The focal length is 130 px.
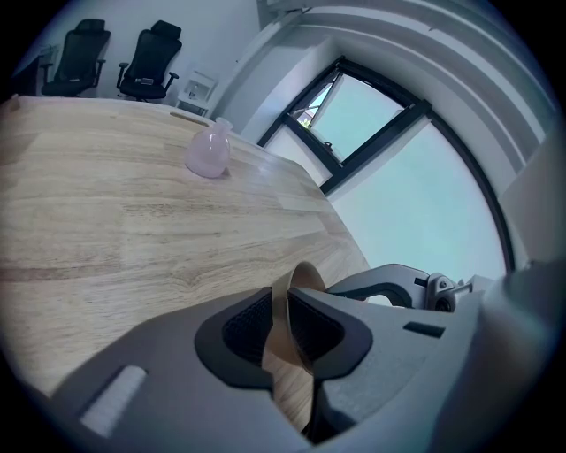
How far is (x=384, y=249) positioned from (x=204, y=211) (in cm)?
109.9

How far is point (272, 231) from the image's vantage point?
24.7 centimetres

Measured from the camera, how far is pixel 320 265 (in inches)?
11.41

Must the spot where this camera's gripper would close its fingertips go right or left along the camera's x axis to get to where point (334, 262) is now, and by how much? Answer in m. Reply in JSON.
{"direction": "right", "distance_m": 0.139}

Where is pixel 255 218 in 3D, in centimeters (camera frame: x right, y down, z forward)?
(-4.8, -1.0, 23.5)

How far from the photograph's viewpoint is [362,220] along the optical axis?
0.924m

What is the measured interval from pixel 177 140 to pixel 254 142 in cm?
138.6

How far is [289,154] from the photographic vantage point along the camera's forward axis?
1251 millimetres

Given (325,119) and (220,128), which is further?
(325,119)

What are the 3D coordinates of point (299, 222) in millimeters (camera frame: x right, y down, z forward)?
(45, -3, 340)

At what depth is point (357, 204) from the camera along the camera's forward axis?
0.939 meters

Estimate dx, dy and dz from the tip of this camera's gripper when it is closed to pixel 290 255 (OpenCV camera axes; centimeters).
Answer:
(0.8, 0.5, 13.2)

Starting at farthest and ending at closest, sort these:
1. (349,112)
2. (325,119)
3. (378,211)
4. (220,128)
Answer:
(325,119), (349,112), (378,211), (220,128)

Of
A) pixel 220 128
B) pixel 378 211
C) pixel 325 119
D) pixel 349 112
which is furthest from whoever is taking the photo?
pixel 325 119

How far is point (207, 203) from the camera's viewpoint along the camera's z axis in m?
0.180

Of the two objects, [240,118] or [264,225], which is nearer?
[264,225]

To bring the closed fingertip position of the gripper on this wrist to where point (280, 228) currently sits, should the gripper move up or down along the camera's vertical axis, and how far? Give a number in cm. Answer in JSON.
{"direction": "up", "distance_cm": 4.3}

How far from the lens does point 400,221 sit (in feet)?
2.496

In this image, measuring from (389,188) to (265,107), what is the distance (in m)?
1.294

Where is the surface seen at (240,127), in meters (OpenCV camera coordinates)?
(-0.424, -0.995, 1.179)

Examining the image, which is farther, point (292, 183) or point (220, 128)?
point (292, 183)

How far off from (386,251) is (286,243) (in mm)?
957

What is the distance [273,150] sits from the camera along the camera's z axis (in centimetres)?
136.8

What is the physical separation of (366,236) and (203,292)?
1.067 metres

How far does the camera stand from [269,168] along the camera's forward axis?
417 millimetres

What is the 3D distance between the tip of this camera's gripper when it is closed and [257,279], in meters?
0.073

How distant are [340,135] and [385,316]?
1511 mm
